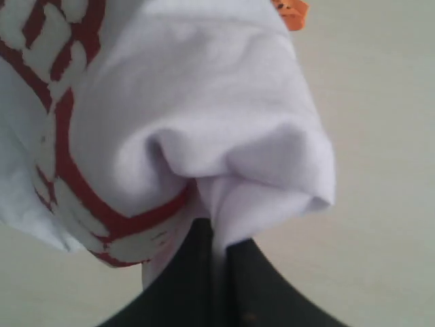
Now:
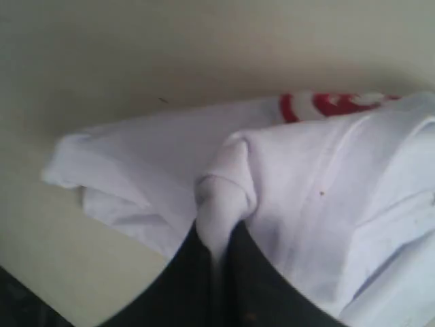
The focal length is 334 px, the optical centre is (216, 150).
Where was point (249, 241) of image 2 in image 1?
on the gripper
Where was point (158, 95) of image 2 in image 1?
out of view
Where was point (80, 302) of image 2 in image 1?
out of view
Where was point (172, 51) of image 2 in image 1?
out of view
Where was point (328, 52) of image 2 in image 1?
out of view
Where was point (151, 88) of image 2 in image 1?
out of view
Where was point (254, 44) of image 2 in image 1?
out of view
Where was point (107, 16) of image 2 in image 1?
out of view
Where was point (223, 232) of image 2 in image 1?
moved
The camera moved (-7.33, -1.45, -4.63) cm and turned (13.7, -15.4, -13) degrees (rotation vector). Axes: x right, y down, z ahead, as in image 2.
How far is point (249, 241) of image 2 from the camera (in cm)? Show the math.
In image 1: it moves with the camera, so can't triangulate
Depth by eye ≈ 9.8 cm
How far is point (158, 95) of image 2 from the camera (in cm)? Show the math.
In image 1: out of view, so can't triangulate
Depth by eye ≈ 39.6 cm
